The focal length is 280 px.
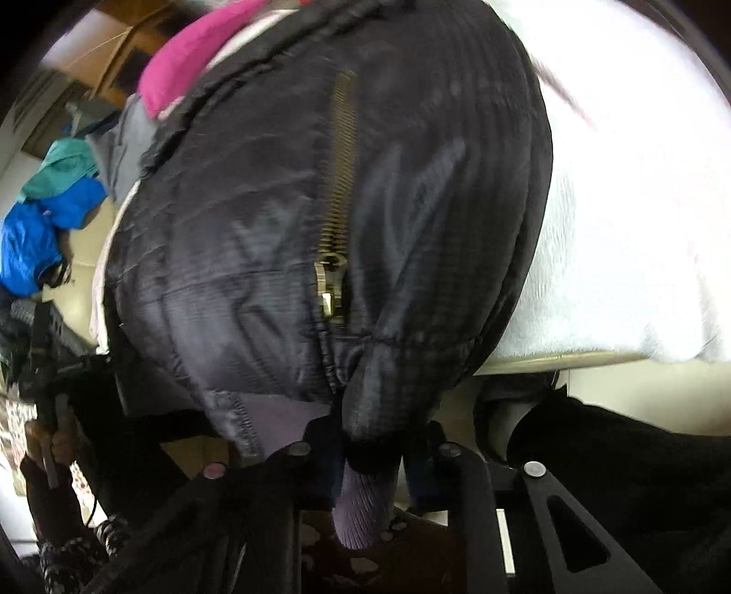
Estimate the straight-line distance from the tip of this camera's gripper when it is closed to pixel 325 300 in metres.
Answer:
0.051

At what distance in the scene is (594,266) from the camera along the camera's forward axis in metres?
0.103

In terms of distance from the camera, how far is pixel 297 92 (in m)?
0.130

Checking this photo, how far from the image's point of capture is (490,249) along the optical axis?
8.4 cm

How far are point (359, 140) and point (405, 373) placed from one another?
0.101 m

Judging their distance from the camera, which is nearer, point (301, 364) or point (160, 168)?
point (301, 364)

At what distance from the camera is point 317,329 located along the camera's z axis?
0.402 feet

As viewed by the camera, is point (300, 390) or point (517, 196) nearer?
point (517, 196)

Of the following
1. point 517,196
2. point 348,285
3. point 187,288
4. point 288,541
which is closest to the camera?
point 288,541

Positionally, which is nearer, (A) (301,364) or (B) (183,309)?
(A) (301,364)

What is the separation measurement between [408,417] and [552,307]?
0.285 feet

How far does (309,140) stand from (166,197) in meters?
0.189

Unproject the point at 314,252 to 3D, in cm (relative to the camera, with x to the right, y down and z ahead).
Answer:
(-2.4, -3.0, 11.7)

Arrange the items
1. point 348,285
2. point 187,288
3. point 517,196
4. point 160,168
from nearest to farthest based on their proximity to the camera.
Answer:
point 517,196, point 348,285, point 187,288, point 160,168

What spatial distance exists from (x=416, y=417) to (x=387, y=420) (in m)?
0.010

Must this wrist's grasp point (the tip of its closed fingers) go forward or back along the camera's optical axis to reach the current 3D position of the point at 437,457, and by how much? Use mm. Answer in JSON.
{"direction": "back", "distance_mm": 54}

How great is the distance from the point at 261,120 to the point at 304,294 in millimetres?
128

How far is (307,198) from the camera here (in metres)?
0.119

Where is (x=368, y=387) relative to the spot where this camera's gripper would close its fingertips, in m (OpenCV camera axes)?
(-0.002, -0.015, -0.040)

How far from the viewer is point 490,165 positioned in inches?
3.14

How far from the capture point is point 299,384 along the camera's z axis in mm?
136

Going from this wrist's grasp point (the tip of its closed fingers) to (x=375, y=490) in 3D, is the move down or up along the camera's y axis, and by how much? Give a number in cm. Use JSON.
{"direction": "down", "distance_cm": 2.8}

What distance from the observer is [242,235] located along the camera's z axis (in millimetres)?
131

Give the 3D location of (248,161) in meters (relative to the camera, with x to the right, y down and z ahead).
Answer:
(-0.071, -0.094, 0.134)

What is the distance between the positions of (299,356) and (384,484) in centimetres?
7.0

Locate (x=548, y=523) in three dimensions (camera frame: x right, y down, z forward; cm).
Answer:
(4.1, 4.7, 4.2)

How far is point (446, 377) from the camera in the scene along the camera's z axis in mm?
91
